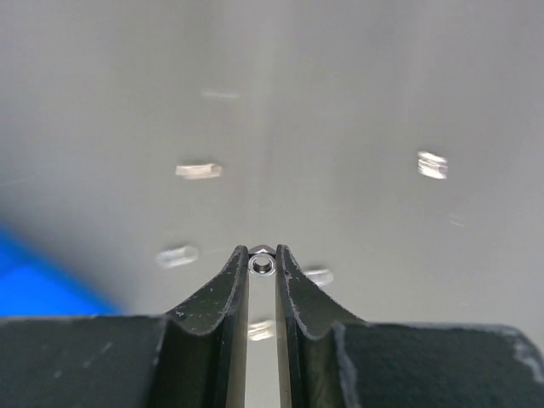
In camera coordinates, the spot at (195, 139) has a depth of 0.211 meters.
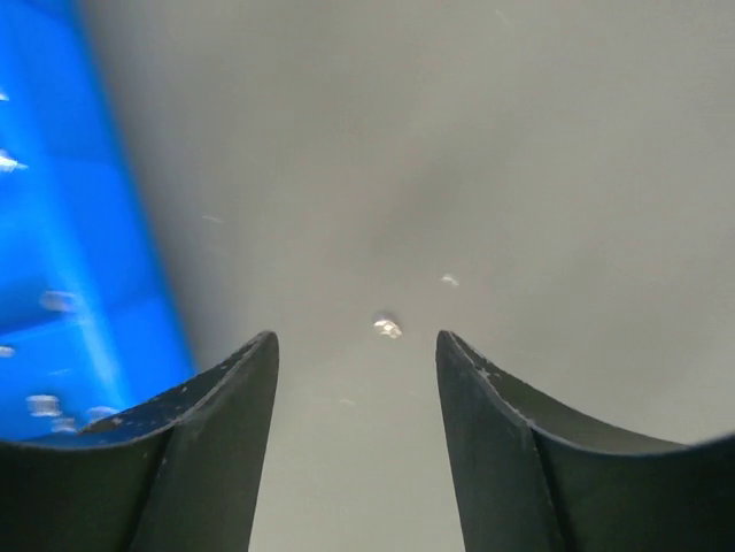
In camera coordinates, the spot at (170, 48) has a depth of 0.263 meters.
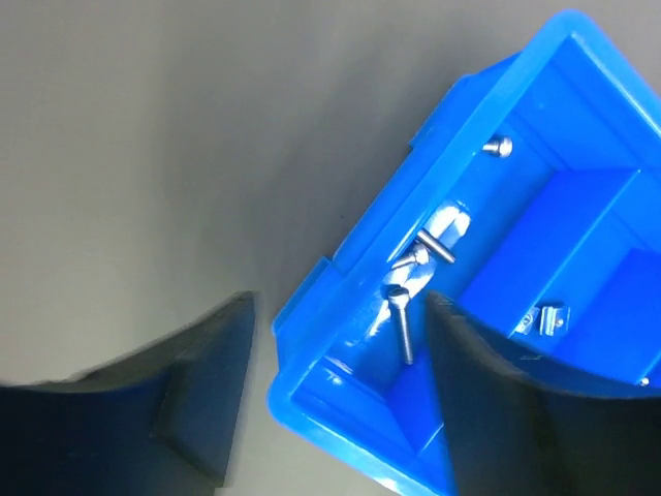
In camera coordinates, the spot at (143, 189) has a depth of 0.211 meters.
